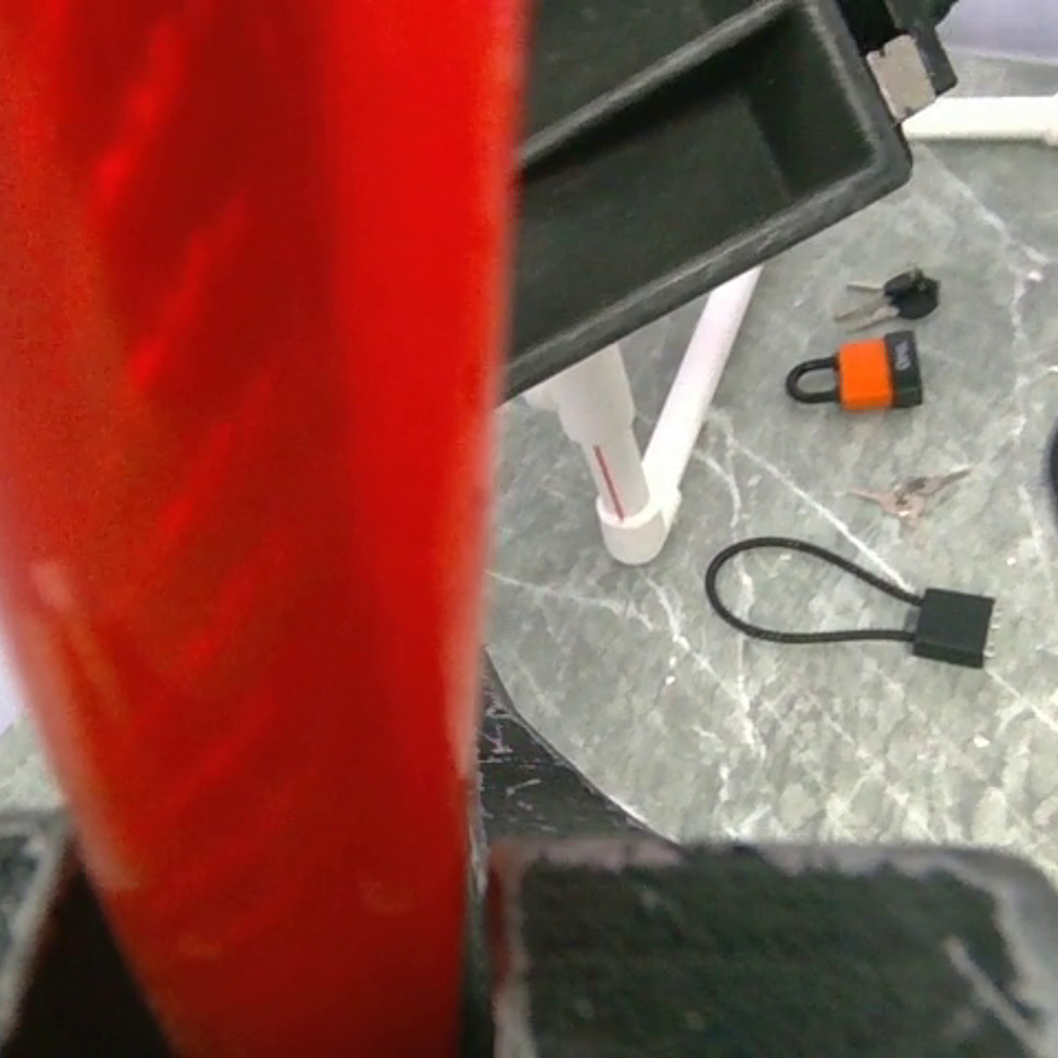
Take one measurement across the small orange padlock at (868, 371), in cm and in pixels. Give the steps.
Actual size ≈ 7.3 cm
Edges: (787, 380), (919, 367)
Size in the image = √((919 − 787)² + (380 − 367)²) = 133 px
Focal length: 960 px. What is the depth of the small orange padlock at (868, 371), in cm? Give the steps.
Distance = focal length × actual size / size in the image = 960 × 7.3 / 133 = 52.7 cm
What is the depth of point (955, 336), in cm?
55.9
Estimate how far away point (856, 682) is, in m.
0.466
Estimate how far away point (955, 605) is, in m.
0.453
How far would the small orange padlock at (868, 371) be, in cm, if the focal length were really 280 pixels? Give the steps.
Distance = focal length × actual size / size in the image = 280 × 7.3 / 133 = 15.4 cm
